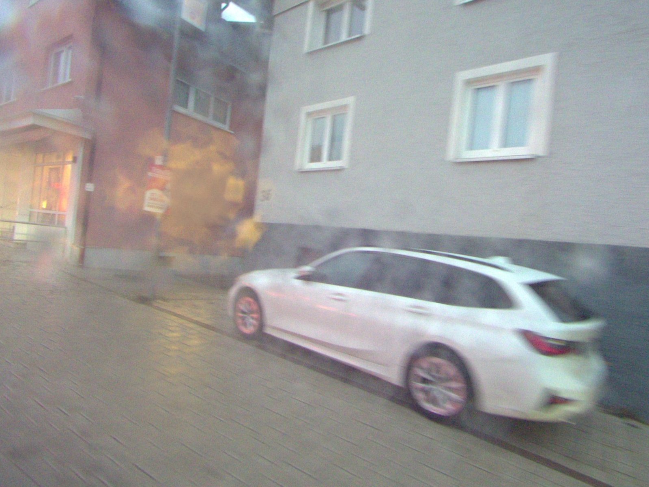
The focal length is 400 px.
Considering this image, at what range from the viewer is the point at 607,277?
14.6ft

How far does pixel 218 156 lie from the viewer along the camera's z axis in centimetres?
1438

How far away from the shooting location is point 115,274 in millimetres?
11661

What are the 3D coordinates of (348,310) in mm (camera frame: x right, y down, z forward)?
(253, 679, 4203)

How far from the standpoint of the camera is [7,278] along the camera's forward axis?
25.8 ft

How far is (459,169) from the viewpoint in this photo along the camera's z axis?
19.2 feet

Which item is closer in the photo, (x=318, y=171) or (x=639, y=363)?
(x=639, y=363)

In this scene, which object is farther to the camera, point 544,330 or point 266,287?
point 266,287

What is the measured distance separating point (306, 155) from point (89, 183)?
648 cm

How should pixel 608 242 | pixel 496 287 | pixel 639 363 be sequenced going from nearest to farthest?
pixel 496 287 < pixel 639 363 < pixel 608 242

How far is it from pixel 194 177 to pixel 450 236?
33.8 ft

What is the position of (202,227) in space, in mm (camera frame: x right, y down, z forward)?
(-4212, -517, 14055)

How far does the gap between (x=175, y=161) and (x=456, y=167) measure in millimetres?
9892

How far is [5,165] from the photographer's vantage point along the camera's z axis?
14.1 m

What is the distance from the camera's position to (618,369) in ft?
14.1

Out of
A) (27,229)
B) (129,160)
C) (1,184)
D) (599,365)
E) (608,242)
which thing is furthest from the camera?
(1,184)

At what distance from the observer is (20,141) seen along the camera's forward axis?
1137 cm

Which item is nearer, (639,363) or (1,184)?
(639,363)

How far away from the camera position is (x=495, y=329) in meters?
3.23

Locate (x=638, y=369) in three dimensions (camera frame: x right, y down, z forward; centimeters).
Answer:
(339, 131, 416)

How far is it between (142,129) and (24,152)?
371cm

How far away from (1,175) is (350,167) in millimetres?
13349

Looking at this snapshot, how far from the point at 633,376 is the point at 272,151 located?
286 inches
